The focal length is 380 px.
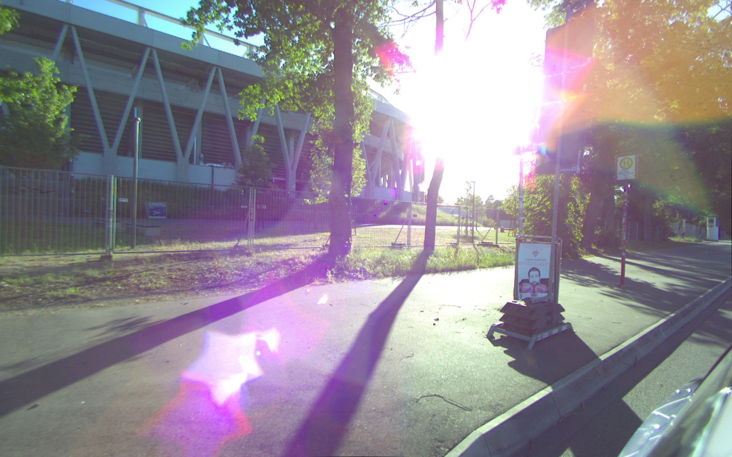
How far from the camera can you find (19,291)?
559 centimetres

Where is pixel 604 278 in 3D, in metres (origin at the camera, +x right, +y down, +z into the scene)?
(6.30, 1.35, 9.79)

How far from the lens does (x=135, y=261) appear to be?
844 centimetres

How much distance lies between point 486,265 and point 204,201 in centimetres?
3990

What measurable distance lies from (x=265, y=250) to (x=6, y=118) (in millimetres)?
13731

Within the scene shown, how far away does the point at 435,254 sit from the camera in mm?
12181

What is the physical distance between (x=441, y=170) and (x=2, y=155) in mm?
18153

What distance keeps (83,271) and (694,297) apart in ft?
38.4

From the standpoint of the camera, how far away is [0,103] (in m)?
6.86

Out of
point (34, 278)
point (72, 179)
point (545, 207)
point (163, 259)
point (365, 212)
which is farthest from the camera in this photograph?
point (365, 212)

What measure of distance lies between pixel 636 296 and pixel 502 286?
2559 millimetres

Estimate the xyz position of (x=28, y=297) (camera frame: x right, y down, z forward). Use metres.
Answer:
(-4.72, 1.01, 5.38)

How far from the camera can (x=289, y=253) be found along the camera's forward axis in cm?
1130

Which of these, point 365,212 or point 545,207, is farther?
point 365,212

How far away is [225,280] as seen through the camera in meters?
7.17

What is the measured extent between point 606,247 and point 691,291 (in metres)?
13.4

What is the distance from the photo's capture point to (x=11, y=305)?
16.5ft

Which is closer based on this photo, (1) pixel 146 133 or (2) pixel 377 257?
(2) pixel 377 257

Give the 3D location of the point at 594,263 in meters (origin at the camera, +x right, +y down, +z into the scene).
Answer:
(8.43, 1.37, 13.66)

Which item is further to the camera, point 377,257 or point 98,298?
point 377,257

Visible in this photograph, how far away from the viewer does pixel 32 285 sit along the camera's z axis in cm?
594

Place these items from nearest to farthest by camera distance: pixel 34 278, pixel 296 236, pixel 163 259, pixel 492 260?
pixel 34 278 → pixel 163 259 → pixel 492 260 → pixel 296 236

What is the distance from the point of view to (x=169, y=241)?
13965mm
